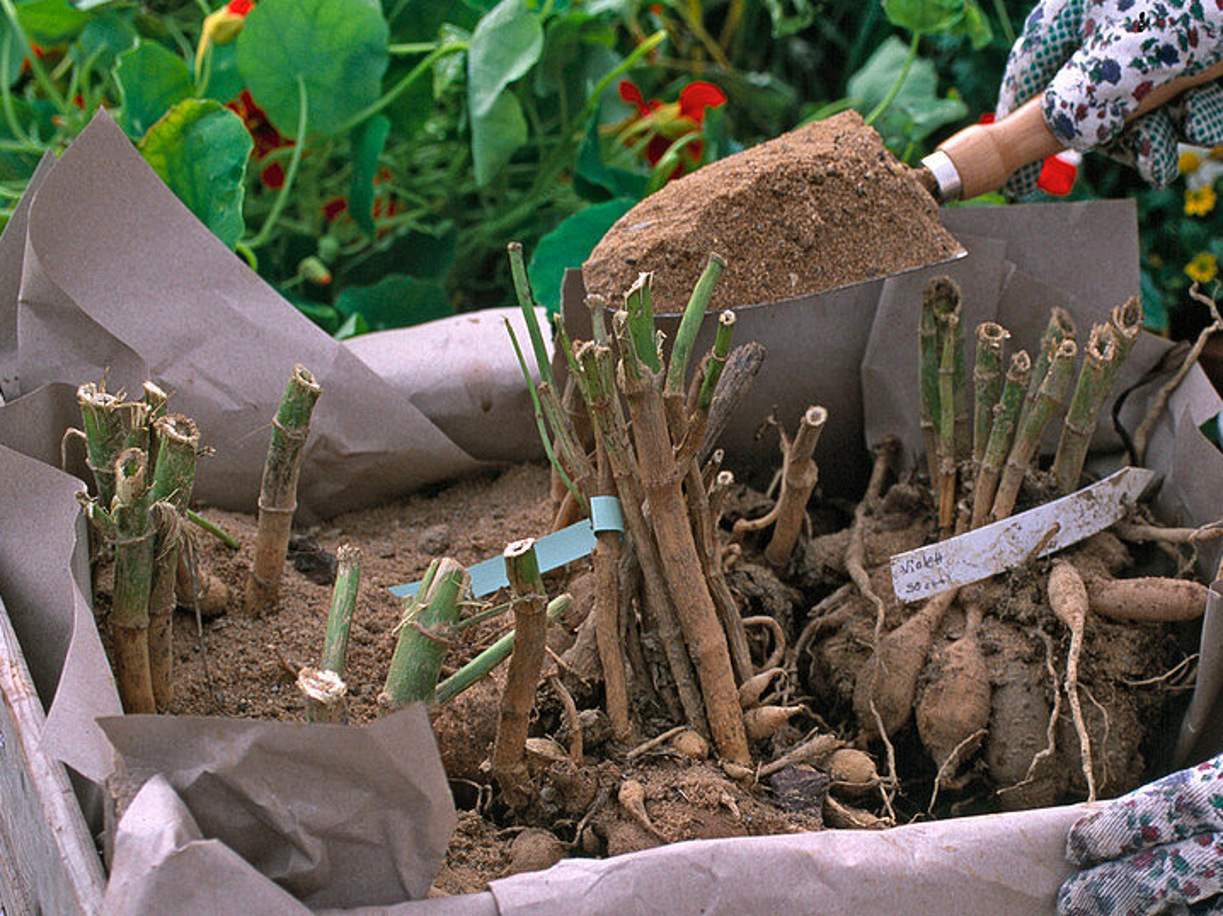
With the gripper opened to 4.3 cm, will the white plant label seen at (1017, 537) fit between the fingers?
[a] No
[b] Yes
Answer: [b]
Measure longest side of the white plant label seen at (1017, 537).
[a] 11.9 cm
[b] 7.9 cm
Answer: [a]
